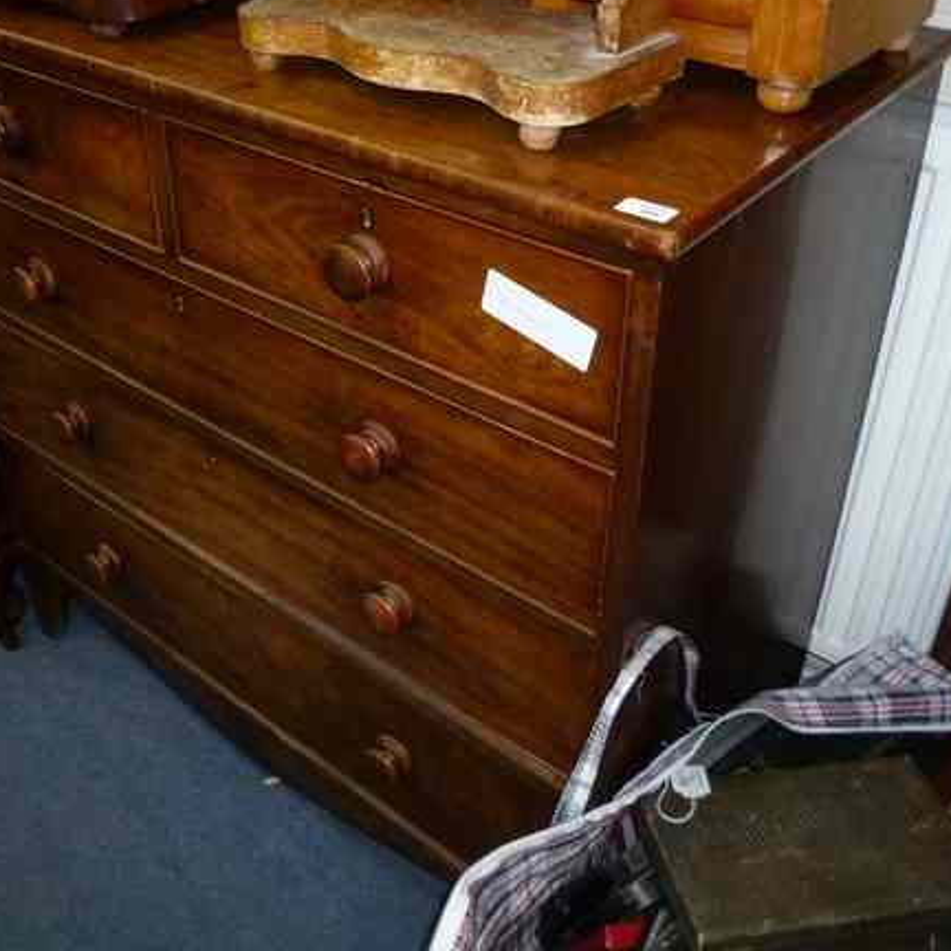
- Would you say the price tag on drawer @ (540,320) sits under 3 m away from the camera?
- Yes
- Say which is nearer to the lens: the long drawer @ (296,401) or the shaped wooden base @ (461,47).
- The shaped wooden base
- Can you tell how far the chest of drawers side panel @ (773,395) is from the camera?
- 1.71 m
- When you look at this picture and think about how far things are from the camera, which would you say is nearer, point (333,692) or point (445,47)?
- Point (445,47)
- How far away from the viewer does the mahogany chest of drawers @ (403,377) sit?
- 1.63 m
